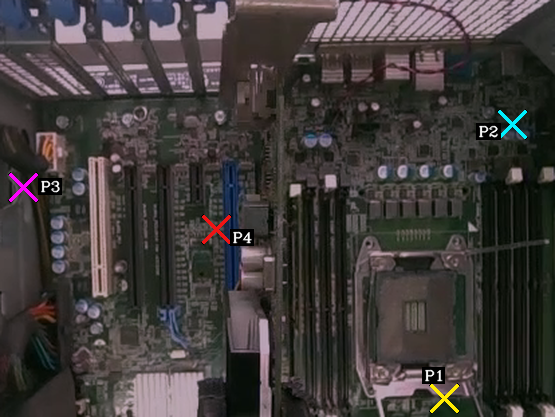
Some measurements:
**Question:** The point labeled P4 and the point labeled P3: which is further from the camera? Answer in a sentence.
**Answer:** For the point labeled P4 versus the point labeled P3, the deeper object is the point labeled P4.

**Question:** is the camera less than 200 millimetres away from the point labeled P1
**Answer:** no

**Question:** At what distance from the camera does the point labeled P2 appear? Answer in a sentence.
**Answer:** The point labeled P2 is at a depth of 353 millimetres.

